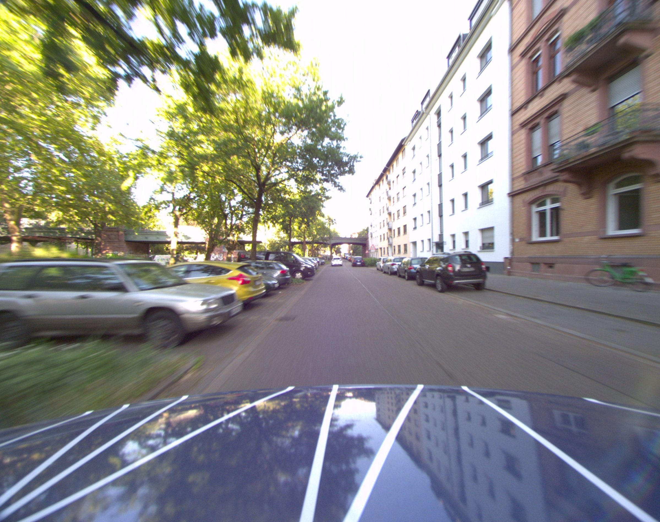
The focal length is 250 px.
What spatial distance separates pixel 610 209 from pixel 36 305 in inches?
637

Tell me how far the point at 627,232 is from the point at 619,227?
13.8 inches

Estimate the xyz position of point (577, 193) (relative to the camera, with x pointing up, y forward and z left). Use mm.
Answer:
(2767, 10018, -10225)

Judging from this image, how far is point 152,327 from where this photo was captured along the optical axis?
424cm

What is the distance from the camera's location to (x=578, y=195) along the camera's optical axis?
10002mm

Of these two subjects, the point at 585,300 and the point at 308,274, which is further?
the point at 308,274

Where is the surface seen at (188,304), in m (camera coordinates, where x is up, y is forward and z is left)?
(-0.76, 4.44, 2.44)

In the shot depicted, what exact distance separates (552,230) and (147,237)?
53.7 m

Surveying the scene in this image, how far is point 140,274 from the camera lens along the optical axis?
16.3ft

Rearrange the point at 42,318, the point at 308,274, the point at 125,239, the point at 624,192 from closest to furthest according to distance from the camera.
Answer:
the point at 42,318 → the point at 624,192 → the point at 308,274 → the point at 125,239

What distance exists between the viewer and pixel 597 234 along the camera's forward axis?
926 cm

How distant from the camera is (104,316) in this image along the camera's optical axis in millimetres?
4198

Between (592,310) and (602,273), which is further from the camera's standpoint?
(602,273)

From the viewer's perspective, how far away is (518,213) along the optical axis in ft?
43.9

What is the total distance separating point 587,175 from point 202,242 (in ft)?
183

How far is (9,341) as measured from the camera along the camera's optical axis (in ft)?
14.0

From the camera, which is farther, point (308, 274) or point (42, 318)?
point (308, 274)

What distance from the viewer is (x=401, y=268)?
56.2 feet

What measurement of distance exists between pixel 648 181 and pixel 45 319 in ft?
51.0

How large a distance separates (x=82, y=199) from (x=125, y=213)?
3.32 m

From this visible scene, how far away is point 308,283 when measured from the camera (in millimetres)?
16179

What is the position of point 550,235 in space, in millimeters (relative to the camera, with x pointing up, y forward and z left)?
(1415, 13612, -12329)

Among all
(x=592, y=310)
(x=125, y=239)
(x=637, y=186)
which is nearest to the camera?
(x=592, y=310)
